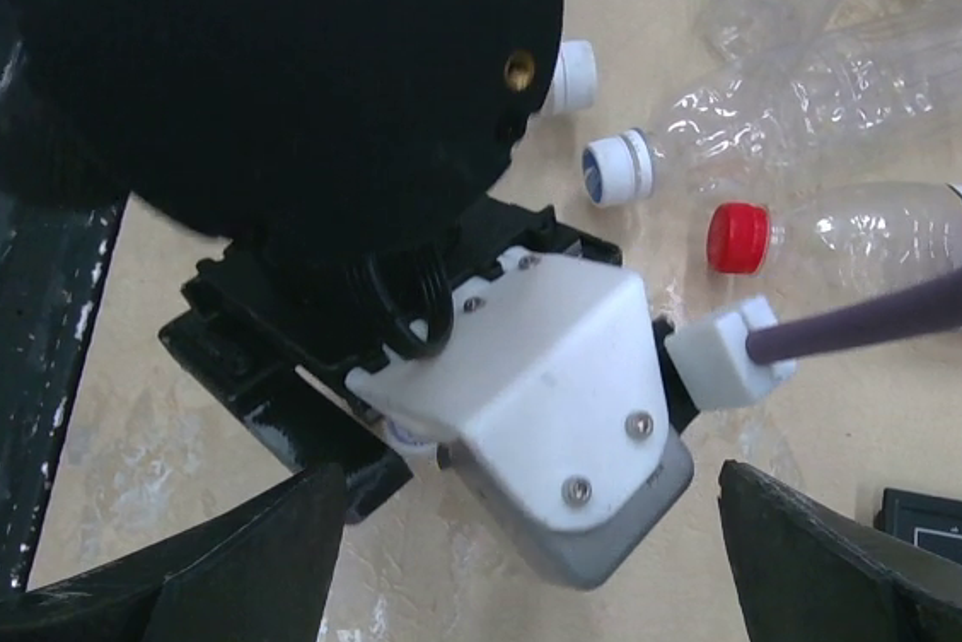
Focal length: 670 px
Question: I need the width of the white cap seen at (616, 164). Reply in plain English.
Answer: A grasp on the white cap seen at (616, 164) requires a jaw opening of about 3.2 cm.

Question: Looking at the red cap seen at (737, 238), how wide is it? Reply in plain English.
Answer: The estimated width of the red cap seen at (737, 238) is 2.7 cm.

